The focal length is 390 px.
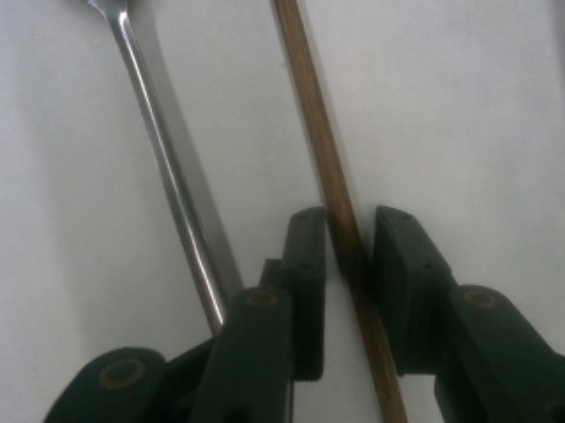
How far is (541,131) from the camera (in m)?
0.102

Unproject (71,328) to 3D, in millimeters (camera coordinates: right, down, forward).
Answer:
(-63, 35, 120)

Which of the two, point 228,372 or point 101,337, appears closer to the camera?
point 228,372

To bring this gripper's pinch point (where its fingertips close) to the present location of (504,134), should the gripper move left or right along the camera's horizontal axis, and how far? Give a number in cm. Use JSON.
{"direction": "right", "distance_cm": 4.4}

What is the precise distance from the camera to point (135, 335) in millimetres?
119

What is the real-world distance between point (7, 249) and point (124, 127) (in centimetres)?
5.1

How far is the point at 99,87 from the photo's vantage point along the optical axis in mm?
112

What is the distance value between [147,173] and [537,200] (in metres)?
0.112

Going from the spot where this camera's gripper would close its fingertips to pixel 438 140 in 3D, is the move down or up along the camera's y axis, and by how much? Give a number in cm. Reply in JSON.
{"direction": "up", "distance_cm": 2.7}

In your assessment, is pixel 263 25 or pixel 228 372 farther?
pixel 263 25

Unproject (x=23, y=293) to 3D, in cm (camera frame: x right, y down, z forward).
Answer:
(-7.6, 2.4, 12.1)

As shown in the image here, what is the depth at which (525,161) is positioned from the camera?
103mm

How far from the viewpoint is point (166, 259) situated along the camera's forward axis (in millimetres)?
116

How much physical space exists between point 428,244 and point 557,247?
5.9cm

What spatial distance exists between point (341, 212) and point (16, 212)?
94mm

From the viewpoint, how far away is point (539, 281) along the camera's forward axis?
106mm

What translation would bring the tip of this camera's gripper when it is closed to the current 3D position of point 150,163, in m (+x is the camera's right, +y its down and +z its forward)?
(-0.056, -0.020, 0.002)

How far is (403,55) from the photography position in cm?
10.3

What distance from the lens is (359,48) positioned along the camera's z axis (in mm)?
104

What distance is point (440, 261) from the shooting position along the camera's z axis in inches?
2.72

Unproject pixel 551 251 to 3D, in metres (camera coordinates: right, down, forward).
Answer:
(0.078, 0.012, 0.105)

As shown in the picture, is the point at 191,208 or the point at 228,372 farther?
the point at 191,208

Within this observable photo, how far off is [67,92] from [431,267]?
108 mm

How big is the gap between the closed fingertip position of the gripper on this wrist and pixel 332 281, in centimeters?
1.4

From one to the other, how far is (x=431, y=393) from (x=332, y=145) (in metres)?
0.078
